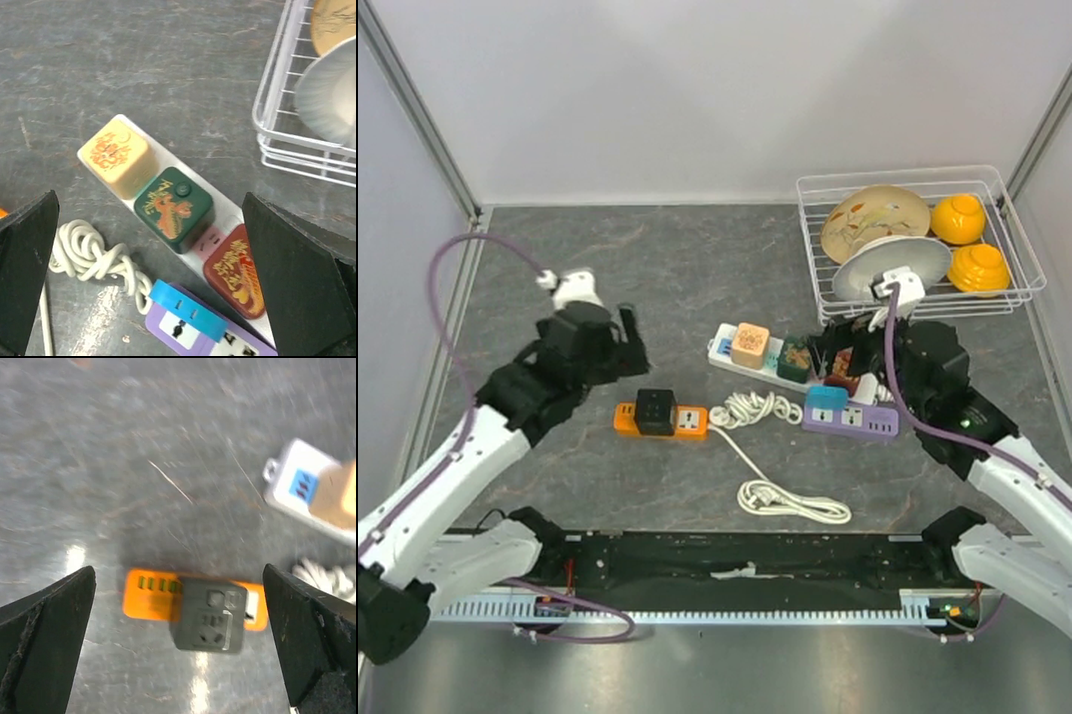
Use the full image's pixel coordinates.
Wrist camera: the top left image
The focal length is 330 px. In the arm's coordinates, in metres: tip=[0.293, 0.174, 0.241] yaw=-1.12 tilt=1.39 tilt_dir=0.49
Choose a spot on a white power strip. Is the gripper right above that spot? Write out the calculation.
White power strip: pixel (204, 240)
Where the gripper would land: (193, 279)
Offset right in the image ≈ 0.015 m
Offset up in the image ≈ 0.032 m
Image right, in the arm's axes = (cos(yaw), sin(yaw)) = (cos(-1.12), sin(-1.12)) = (0.436, -0.900)
Image up, in the arm's axes = (-sin(yaw), cos(yaw)) = (0.900, 0.436)
Move = offset right * image right + offset up * image up = 0.015 * (0.436, -0.900) + 0.032 * (0.900, 0.436) = (0.035, 0.000) m
Goal = tip + move = (0.293, 0.174) + (0.035, 0.000) = (0.328, 0.174) m
Length of the move = sqrt(0.035^2 + 0.000^2) = 0.035 m
Lined up (within 0.02 m)? 0.035 >= 0.02, so no
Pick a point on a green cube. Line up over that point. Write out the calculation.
Green cube: pixel (173, 203)
Where the gripper would land: (193, 279)
Offset right in the image ≈ -0.006 m
Offset up in the image ≈ 0.051 m
Image right, in the arm's axes = (cos(yaw), sin(yaw)) = (cos(-1.12), sin(-1.12)) = (0.436, -0.900)
Image up, in the arm's axes = (-sin(yaw), cos(yaw)) = (0.900, 0.436)
Move = offset right * image right + offset up * image up = -0.006 * (0.436, -0.900) + 0.051 * (0.900, 0.436) = (0.043, 0.028) m
Goal = tip + move = (0.293, 0.174) + (0.043, 0.028) = (0.336, 0.202) m
Length of the move = sqrt(0.043^2 + 0.028^2) = 0.051 m
Already lined up (within 0.02 m)? 0.051 >= 0.02, so no
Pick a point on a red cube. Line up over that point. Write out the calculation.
Red cube: pixel (240, 268)
Where the gripper would land: (193, 279)
Offset right in the image ≈ 0.043 m
Offset up in the image ≈ -0.007 m (measured parallel to the ground, though from here the point appears above the landing spot)
Image right, in the arm's axes = (cos(yaw), sin(yaw)) = (cos(-1.12), sin(-1.12)) = (0.436, -0.900)
Image up, in the arm's axes = (-sin(yaw), cos(yaw)) = (0.900, 0.436)
Move = offset right * image right + offset up * image up = 0.043 * (0.436, -0.900) + (-0.007) * (0.900, 0.436) = (0.012, -0.042) m
Goal = tip + move = (0.293, 0.174) + (0.012, -0.042) = (0.305, 0.132) m
Length of the move = sqrt(0.012^2 + (-0.042)^2) = 0.044 m
Already lined up (within 0.02 m)? 0.044 >= 0.02, so no
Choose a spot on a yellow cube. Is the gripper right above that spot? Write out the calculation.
Yellow cube: pixel (115, 155)
Where the gripper would land: (193, 279)
Offset right in the image ≈ -0.062 m
Offset up in the image ≈ 0.104 m
Image right, in the arm's axes = (cos(yaw), sin(yaw)) = (cos(-1.12), sin(-1.12)) = (0.436, -0.900)
Image up, in the arm's axes = (-sin(yaw), cos(yaw)) = (0.900, 0.436)
Move = offset right * image right + offset up * image up = -0.062 * (0.436, -0.900) + 0.104 * (0.900, 0.436) = (0.067, 0.101) m
Goal = tip + move = (0.293, 0.174) + (0.067, 0.101) = (0.360, 0.275) m
Length of the move = sqrt(0.067^2 + 0.101^2) = 0.121 m
Lined up (within 0.02 m)? 0.121 >= 0.02, so no
